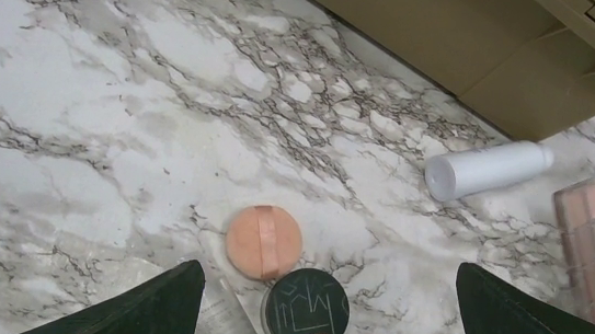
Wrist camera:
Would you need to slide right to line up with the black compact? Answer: no
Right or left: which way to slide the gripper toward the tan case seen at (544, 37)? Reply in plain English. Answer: The tan case lies to the gripper's right.
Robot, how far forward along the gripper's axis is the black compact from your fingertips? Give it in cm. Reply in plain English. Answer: Projected onto the approach axis, the distance from the fingertips to the black compact comes to 7.0 cm.
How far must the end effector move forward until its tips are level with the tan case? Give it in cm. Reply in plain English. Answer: Only counting the approach direction, the tan case is forward of the fingertip plane by 25.7 cm.
